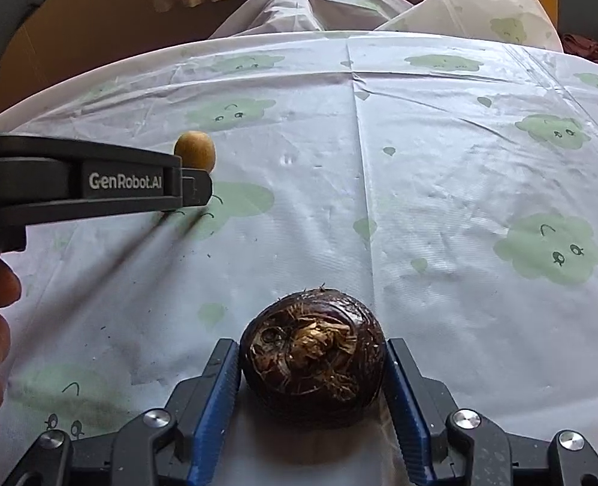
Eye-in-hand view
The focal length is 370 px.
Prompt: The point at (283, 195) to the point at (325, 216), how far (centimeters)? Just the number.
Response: 2.7

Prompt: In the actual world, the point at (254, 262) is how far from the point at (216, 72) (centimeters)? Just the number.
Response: 23.1

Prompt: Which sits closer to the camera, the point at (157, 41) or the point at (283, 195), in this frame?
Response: point at (283, 195)

